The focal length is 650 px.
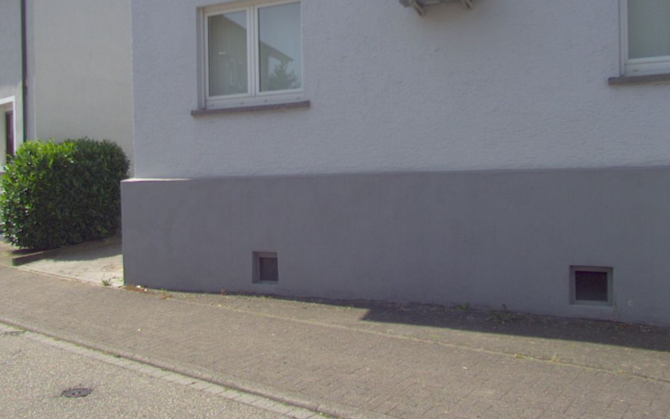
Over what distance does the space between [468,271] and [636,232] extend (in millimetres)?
1551

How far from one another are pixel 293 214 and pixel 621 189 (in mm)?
3336

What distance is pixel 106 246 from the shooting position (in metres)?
12.8

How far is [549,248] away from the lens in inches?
260

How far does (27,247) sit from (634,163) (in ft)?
33.8

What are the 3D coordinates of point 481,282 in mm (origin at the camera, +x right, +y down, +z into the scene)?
(1442, 703, 6826)

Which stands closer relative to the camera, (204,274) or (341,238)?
(341,238)

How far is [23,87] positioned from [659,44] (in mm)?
11557

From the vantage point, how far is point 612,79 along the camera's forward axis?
6.42 meters

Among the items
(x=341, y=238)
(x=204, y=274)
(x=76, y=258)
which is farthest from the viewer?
(x=76, y=258)

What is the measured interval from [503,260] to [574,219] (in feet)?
2.49

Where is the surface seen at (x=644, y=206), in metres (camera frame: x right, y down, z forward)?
(2.78, -0.04, 6.33)

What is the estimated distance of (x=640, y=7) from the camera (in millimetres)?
6668

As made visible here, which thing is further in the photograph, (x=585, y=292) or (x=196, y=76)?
(x=196, y=76)

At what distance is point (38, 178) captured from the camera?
11454 mm

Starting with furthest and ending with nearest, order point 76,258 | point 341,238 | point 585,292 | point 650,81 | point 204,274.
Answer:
point 76,258
point 204,274
point 341,238
point 585,292
point 650,81

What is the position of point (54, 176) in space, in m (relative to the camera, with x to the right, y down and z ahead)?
(-5.22, -0.58, 11.65)

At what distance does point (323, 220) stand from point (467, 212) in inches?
62.5

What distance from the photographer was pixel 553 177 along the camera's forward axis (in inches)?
258

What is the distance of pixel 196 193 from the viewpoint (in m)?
8.08

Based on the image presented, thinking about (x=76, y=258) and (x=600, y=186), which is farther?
(x=76, y=258)

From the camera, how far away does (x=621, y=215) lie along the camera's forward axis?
6.38 meters

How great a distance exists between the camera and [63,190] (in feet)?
38.7
